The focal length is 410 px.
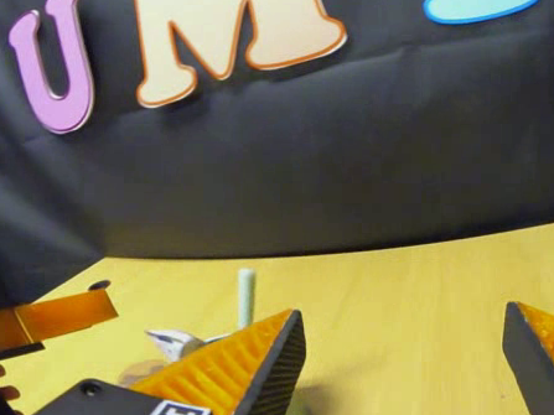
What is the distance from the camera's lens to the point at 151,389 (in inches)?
4.08

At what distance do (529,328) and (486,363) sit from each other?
0.780 feet

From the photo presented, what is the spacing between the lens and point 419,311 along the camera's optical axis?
0.415m

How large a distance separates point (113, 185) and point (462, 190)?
649mm

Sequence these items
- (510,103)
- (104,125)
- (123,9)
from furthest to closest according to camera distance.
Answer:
(104,125), (123,9), (510,103)

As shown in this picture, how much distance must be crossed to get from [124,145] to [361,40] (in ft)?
1.577

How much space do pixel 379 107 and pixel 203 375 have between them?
50.4cm

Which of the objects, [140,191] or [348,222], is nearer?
[348,222]

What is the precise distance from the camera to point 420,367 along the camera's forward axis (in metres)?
0.332

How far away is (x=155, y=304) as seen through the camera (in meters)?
0.630

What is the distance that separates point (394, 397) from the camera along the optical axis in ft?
1.011

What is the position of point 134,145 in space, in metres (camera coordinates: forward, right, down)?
(0.711, -0.273, -0.116)

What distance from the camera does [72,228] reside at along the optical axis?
2.874 ft

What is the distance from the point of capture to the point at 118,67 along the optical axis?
65.5 centimetres

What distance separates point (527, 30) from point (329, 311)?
0.501 m

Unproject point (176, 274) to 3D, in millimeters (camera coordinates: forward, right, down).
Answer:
(730, -194, 144)

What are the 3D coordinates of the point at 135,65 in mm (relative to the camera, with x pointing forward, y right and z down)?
(642, -268, -264)

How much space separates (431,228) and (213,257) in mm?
404

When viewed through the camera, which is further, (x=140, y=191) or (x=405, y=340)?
(x=140, y=191)

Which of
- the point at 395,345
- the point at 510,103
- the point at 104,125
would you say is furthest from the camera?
the point at 104,125

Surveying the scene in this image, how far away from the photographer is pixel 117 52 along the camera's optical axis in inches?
25.36

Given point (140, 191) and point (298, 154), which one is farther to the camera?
point (140, 191)

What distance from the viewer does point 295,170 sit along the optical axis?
0.622m
